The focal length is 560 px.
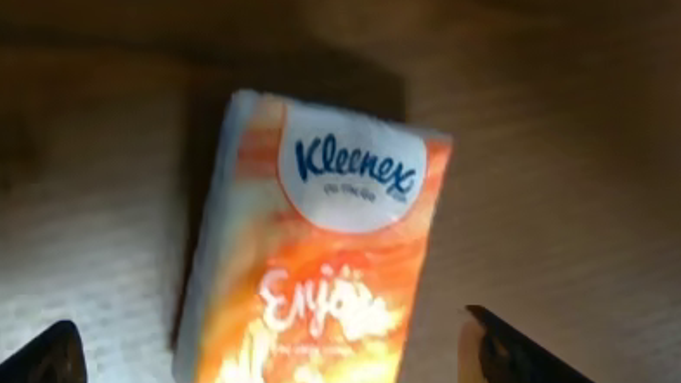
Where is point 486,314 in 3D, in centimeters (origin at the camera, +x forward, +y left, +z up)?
(9.3, -2.2, -1.9)

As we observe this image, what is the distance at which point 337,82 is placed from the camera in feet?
0.500

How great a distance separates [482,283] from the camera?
186 mm

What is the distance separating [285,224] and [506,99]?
9.5cm

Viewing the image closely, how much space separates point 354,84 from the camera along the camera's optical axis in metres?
0.155

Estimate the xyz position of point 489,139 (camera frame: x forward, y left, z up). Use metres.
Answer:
(0.177, -0.044, 0.016)

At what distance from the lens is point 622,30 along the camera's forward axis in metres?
0.192

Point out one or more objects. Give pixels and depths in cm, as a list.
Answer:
- orange tissue pack (314, 267): 11.6 cm

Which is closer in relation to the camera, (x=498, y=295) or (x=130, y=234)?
(x=130, y=234)

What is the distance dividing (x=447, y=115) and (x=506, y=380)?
101mm

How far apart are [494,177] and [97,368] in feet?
0.414

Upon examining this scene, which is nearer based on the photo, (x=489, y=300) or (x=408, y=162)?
(x=408, y=162)

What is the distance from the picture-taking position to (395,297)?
0.126m

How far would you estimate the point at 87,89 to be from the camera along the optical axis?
12.5 centimetres

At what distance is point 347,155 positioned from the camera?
114 mm

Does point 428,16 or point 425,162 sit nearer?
point 425,162

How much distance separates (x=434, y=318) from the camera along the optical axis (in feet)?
0.590

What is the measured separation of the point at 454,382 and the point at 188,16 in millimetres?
138
